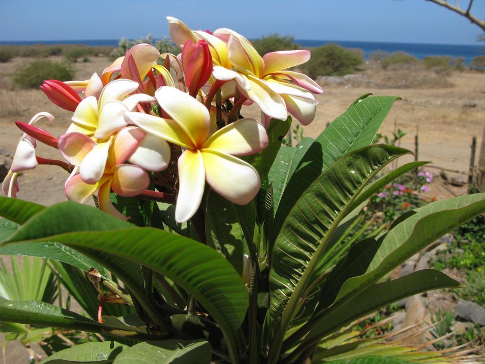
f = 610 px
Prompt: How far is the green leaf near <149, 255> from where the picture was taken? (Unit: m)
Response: Estimated at 0.344m.

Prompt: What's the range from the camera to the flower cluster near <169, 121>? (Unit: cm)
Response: Approximately 36.5cm.

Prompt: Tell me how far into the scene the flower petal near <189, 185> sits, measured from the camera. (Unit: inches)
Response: About 13.6in.

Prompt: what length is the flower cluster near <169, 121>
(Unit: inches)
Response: It's 8.1in long.

